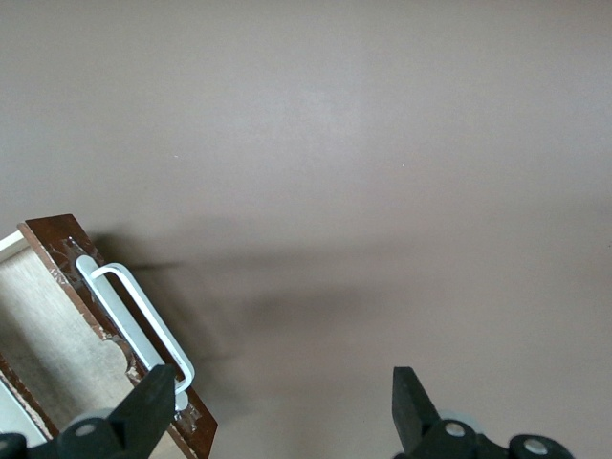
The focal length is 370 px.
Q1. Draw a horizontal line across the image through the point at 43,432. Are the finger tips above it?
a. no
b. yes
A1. b

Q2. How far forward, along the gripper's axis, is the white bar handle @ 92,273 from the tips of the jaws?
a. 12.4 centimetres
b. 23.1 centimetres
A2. b

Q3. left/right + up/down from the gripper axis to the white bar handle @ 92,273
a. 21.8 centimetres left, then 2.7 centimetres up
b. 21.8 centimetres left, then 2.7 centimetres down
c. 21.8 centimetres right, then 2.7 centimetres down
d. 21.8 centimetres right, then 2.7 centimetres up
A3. b

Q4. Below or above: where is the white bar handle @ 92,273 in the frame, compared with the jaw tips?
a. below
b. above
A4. b

